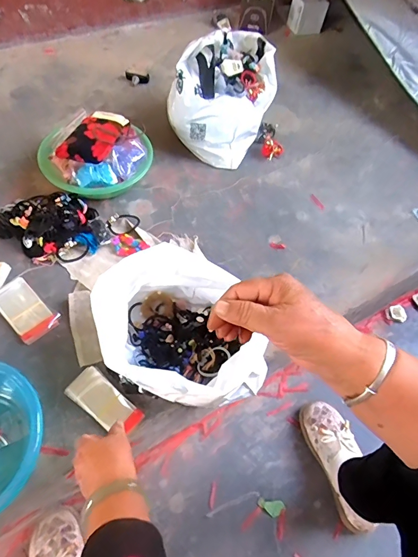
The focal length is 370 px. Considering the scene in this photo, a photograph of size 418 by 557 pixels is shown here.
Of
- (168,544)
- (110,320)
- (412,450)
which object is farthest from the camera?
(168,544)

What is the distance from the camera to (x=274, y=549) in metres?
0.679

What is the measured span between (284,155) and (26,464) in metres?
0.863

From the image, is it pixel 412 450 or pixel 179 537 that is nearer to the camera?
pixel 412 450

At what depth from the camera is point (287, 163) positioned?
958 millimetres

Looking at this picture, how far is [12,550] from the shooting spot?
0.644 meters

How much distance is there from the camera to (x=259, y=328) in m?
0.301

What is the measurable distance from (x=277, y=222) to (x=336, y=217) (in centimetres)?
15.7

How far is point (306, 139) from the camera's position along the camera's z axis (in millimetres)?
1030

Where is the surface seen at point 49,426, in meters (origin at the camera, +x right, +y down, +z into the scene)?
(-0.250, 0.231, 0.578)

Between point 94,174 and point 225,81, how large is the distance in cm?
41.3

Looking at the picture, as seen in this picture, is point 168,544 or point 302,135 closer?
point 168,544

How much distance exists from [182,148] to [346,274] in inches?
20.31

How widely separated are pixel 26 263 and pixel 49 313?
13.3 centimetres

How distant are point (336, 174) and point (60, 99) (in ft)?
2.635

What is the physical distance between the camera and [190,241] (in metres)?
0.793

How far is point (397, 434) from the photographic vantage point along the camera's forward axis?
30.1 cm

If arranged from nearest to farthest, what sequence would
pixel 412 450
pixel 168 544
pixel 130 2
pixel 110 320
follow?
1. pixel 412 450
2. pixel 110 320
3. pixel 168 544
4. pixel 130 2

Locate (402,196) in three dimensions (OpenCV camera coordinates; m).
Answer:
(0.499, -0.213, 0.952)

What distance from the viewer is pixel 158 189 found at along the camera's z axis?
0.876m

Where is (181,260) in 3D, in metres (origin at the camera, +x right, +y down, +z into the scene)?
(-0.045, -0.029, 0.597)

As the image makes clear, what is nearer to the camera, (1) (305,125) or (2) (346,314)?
(2) (346,314)

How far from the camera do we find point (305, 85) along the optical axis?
1.237 m
